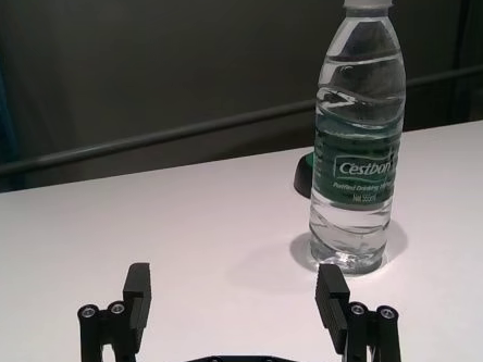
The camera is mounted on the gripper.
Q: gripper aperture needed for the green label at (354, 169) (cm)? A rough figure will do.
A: 6cm
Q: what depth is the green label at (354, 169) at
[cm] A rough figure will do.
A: 32cm
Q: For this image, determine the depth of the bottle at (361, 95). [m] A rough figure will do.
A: 0.30m
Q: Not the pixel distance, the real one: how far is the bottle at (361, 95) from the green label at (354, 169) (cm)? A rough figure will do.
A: 6cm
